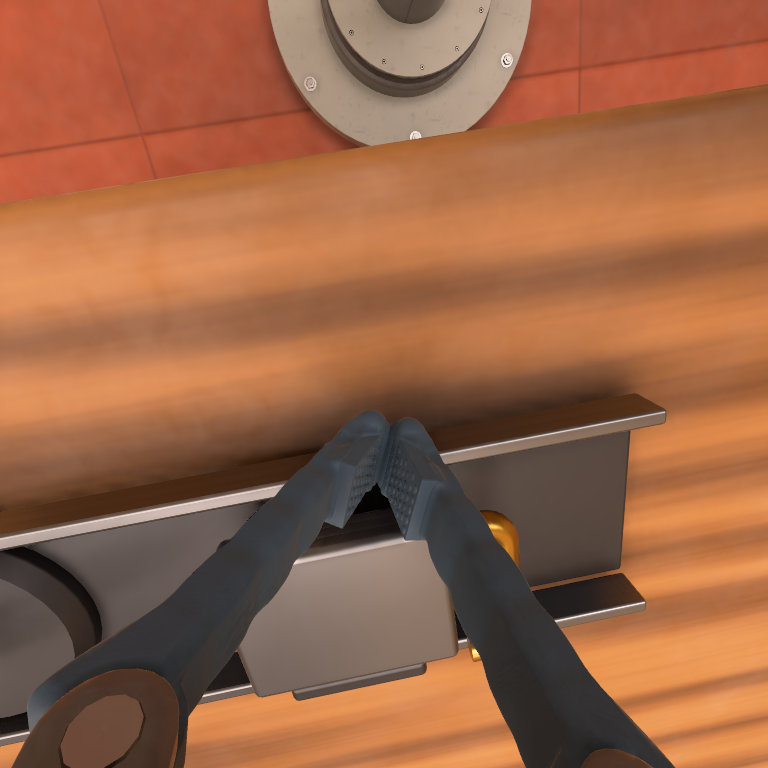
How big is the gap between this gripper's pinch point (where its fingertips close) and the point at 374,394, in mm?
33

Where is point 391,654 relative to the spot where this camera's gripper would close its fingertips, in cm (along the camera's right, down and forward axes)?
(0.4, 10.0, 1.7)

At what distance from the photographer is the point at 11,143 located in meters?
0.88

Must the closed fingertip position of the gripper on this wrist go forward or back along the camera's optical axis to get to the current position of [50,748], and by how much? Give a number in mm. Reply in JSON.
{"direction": "back", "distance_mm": 123}

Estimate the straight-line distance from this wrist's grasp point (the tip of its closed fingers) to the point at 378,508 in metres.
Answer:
0.05

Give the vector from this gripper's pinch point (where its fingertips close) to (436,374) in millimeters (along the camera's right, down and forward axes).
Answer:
(25, -31, 24)

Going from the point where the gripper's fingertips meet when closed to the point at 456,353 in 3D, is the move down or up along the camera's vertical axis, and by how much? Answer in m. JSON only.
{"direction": "up", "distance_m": 0.041}

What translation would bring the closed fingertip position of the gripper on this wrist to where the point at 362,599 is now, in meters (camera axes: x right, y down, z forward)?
(-0.009, 0.067, 0.003)

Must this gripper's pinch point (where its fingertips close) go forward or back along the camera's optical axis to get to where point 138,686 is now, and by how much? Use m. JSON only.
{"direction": "back", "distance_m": 0.115}

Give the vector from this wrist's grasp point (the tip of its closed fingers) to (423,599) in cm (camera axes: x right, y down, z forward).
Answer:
(1.8, 6.9, 0.7)

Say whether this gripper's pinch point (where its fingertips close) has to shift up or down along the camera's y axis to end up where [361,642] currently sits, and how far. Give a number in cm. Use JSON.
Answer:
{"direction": "down", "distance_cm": 9.1}

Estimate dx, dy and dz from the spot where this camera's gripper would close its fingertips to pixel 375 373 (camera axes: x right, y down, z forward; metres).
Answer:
(-0.004, -0.032, 0.021)

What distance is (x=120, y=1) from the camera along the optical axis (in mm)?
820

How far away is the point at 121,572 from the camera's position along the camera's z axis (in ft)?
0.69

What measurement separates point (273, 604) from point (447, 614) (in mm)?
77

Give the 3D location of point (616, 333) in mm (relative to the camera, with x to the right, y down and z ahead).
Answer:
(114, -25, 201)

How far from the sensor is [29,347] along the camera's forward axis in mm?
175

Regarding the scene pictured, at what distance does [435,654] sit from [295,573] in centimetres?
8.3

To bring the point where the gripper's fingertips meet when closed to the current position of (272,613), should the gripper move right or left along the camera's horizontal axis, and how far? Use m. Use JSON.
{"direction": "left", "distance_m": 0.048}

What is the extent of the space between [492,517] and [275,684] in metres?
0.13
